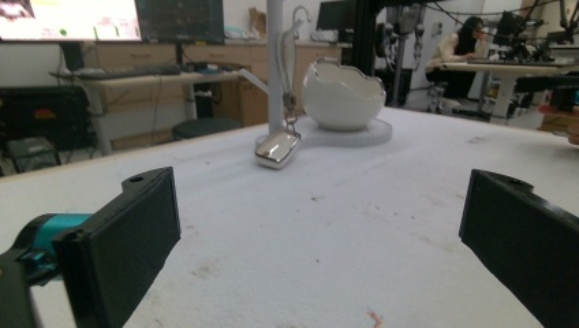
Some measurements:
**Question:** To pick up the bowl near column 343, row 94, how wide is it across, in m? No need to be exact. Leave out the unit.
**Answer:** 0.12

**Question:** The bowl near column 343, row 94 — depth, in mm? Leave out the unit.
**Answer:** 426

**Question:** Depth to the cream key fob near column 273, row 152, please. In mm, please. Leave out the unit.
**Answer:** 367

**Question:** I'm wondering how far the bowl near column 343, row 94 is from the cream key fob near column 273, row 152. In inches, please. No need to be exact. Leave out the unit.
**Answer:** 6

